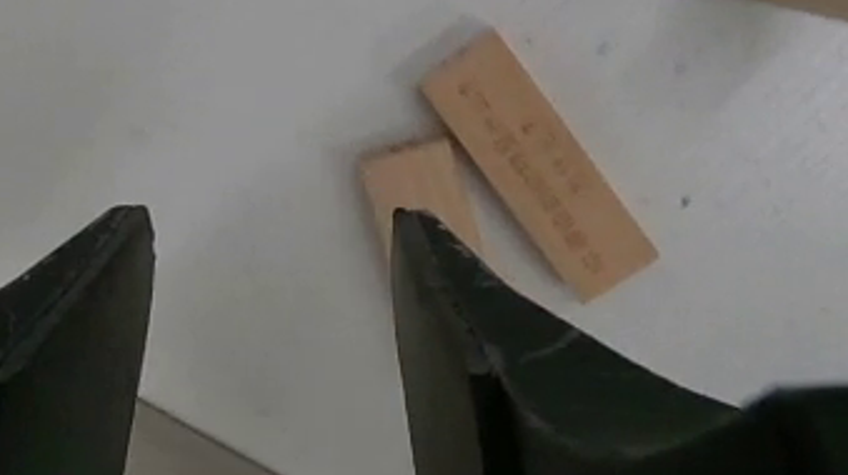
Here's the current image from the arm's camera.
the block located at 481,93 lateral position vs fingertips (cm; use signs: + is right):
5.2
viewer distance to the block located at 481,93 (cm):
25.4
